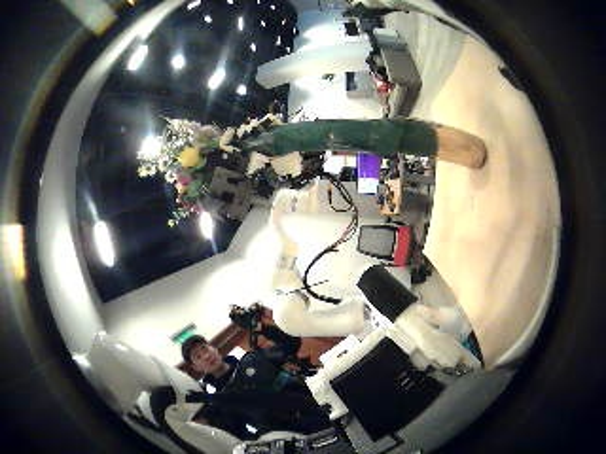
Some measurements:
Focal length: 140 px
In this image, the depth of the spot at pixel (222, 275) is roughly 205.9 cm.
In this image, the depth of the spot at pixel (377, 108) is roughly 293.9 cm.
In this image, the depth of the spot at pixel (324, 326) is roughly 36.8 cm.
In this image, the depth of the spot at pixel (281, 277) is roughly 44.1 cm.
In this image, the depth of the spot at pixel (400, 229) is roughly 154.4 cm.
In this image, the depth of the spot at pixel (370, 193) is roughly 201.3 cm.
